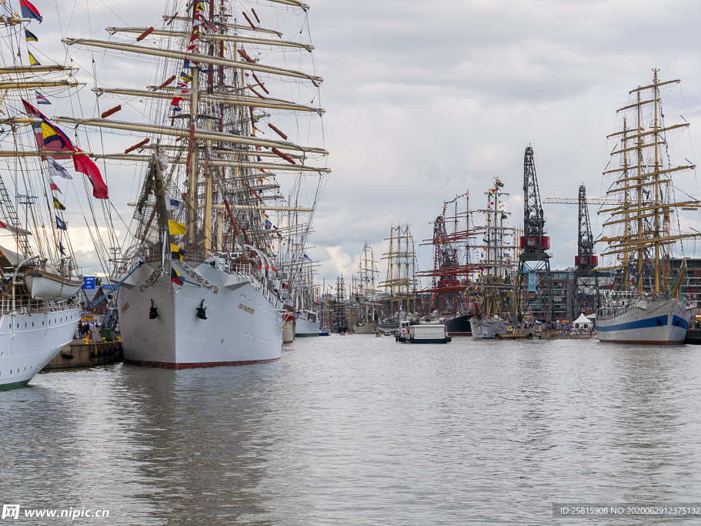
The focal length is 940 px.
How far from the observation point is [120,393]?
3978cm

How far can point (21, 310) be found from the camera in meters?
39.7

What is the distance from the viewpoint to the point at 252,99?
6937 cm

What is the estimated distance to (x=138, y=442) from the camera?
83.8 ft

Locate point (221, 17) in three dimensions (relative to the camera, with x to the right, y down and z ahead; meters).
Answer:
(-10.21, -19.50, 74.46)

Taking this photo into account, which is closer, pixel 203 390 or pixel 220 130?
pixel 203 390

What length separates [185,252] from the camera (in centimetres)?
5547

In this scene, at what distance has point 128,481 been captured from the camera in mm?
19890

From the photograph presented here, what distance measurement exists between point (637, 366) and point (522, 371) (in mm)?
10023

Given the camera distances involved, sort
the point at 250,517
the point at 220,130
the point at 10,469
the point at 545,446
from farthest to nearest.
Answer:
the point at 220,130, the point at 545,446, the point at 10,469, the point at 250,517

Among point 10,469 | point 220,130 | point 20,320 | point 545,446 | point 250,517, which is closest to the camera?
point 250,517

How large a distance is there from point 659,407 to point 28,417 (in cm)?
2316

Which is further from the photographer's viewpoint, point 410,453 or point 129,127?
point 129,127

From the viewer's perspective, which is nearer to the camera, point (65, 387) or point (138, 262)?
point (65, 387)

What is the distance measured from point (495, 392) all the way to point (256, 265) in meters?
26.9

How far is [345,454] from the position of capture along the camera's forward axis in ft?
78.4

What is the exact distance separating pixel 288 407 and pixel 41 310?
48.0ft

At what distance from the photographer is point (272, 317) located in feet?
227

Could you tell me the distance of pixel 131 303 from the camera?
57895 millimetres

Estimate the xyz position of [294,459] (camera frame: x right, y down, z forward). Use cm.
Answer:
(-138, 481, 2299)

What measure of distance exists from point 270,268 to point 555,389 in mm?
34521

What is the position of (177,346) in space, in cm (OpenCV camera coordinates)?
(-980, 470, 5303)

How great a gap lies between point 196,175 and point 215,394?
24.6m
